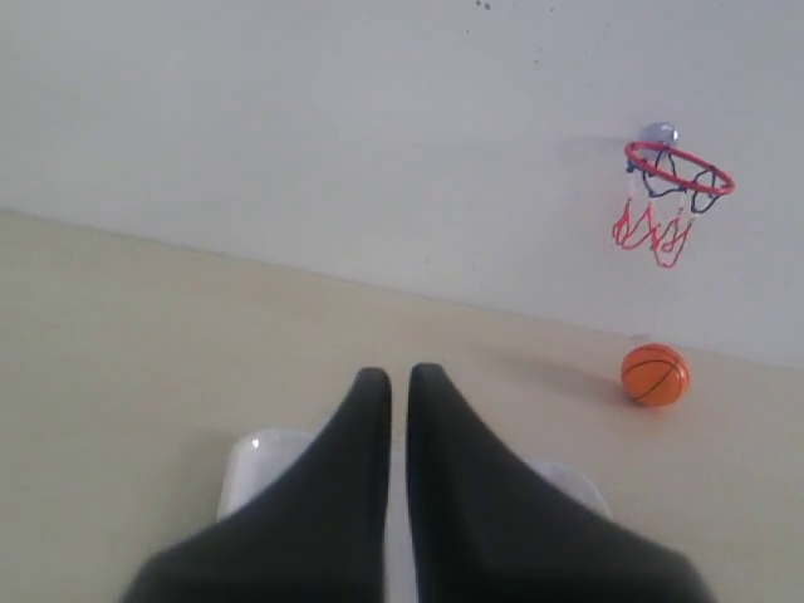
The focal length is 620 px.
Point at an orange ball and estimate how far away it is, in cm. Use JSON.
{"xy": [655, 376], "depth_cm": 58.0}
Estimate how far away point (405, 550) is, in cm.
37.5
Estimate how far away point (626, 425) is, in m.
0.56
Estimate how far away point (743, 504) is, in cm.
48.5
